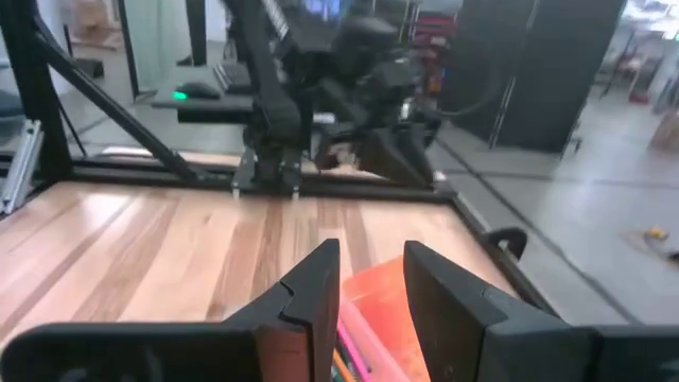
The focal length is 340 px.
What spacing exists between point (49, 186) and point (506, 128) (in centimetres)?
406.6

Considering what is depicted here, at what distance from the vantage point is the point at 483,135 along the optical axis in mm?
4030

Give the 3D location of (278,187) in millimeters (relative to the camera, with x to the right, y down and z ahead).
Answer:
(-114, -12, 638)

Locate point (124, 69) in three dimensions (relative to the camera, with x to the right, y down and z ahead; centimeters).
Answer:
(-289.2, -166.7, 458.7)

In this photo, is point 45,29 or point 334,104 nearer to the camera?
point 334,104

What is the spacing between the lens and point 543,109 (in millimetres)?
3698

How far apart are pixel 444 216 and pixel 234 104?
24.96 inches

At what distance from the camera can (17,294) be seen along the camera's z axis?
374 millimetres

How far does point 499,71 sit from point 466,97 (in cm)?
58.1

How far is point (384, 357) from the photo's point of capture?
325mm

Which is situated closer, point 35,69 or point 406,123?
point 406,123

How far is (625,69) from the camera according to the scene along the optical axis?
15.472 feet

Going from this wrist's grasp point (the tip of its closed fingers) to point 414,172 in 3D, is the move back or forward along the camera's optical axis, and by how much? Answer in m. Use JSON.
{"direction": "forward", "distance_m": 0.277}

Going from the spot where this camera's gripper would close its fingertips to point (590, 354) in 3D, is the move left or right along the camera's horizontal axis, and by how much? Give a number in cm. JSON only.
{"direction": "right", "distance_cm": 1.7}

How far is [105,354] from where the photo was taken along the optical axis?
36mm

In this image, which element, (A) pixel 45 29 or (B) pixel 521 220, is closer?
(A) pixel 45 29

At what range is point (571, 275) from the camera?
1.996 m

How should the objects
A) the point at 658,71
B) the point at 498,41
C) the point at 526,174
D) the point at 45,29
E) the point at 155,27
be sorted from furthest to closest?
the point at 658,71, the point at 155,27, the point at 498,41, the point at 526,174, the point at 45,29

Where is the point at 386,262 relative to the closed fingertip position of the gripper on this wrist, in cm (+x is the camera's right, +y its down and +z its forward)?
(4.9, 7.0, 33.3)

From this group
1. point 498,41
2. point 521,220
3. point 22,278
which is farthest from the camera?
point 498,41

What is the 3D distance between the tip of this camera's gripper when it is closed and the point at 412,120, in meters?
0.335

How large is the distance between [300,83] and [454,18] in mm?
4688

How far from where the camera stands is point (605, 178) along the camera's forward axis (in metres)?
3.544

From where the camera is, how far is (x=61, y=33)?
3.929 meters

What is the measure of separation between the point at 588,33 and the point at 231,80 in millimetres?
3750

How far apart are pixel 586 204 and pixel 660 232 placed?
509 millimetres

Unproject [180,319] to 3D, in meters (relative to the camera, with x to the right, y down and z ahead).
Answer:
(-0.172, 0.136, 0.370)
